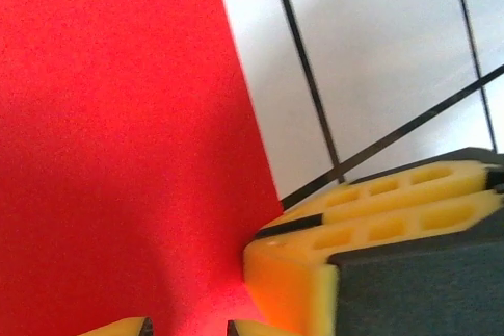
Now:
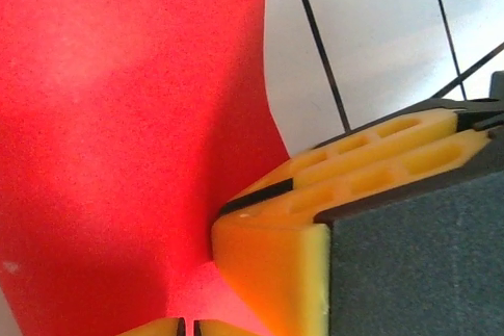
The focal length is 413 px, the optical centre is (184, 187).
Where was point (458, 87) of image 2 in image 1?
[478, 93]
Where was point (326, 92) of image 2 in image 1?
[308, 98]
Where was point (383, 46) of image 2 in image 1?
[384, 47]
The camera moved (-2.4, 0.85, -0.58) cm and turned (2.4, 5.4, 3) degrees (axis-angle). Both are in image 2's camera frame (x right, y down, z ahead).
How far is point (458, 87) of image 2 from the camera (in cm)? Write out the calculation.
Match in image 1: (478, 93)
Lens distortion: small
Corrected for the turn = (478, 93) rotated by (-2.4, -5.4, -3) degrees = (416, 103)
Shift in x = 416 − 458 = -42 px
Pixels from centre = 416 − 184 = 232 px
Depth = (focal length × move right − pixels from centre × move ahead) ÷ shift = (413 × (-2.4) − 232 × (-0.58)) ÷ (-42) = (-991.2 − (-134.56)) ÷ (-42) = -856.64 ÷ (-42) = 20.4 cm
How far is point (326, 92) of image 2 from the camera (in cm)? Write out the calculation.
Match in image 1: (308, 98)
Lens distortion: small
Corrected for the turn = (308, 98) rotated by (-2.4, -5.4, -3) degrees = (262, 113)
Shift in x = 262 − 326 = -64 px
Pixels from centre = 262 − 184 = 78 px
Depth = (focal length × move right − pixels from centre × move ahead) ÷ shift = (413 × (-2.4) − 78 × (-0.58)) ÷ (-64) = (-991.2 − (-45.24)) ÷ (-64) = -945.96 ÷ (-64) = 14.8 cm
